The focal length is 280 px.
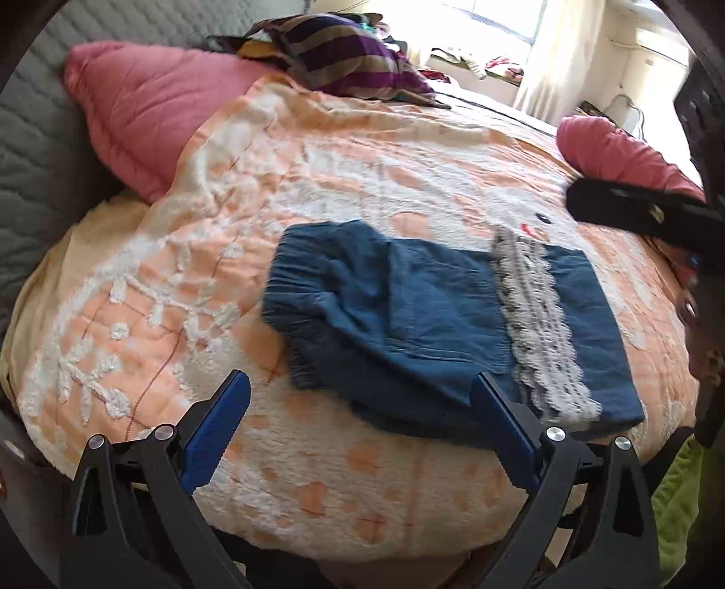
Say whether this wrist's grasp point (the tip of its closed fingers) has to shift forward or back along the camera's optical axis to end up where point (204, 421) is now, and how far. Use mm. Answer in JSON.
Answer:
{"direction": "back", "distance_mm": 58}

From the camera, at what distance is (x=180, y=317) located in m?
0.174

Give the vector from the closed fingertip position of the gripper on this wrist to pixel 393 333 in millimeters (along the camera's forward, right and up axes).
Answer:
(24, 19, 15)

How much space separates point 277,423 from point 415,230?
0.764ft

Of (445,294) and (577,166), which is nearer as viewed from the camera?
(445,294)

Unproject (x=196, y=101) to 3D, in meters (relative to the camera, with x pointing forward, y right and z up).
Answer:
(0.266, -0.229, 0.276)

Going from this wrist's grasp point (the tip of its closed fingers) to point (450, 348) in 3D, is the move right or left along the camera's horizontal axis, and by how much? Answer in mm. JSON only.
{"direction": "right", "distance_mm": 56}

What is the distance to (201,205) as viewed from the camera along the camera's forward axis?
251mm

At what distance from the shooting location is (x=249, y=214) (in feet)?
0.859

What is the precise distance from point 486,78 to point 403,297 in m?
3.040

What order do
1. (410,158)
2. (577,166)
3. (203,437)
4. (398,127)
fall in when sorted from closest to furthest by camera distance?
(203,437)
(410,158)
(398,127)
(577,166)

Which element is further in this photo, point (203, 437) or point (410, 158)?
point (410, 158)

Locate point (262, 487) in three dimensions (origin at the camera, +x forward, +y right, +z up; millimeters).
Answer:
(119, -53, -102)

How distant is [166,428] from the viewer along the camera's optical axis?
6.4cm

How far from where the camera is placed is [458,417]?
0.442 ft

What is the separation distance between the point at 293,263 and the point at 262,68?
0.560 meters

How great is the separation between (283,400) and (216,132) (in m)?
0.329

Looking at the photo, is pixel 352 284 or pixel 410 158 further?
pixel 410 158

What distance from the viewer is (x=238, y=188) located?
289 mm

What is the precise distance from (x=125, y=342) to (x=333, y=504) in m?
0.172

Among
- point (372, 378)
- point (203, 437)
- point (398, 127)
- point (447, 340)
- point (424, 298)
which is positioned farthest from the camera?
point (398, 127)

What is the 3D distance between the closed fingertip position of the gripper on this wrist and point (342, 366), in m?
0.017

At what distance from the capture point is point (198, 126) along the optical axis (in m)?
0.260

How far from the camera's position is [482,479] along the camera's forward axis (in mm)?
138

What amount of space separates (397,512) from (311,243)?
175 mm

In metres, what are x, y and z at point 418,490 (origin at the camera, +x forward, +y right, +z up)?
(0.132, 0.034, -0.112)

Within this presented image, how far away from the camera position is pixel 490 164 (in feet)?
1.543
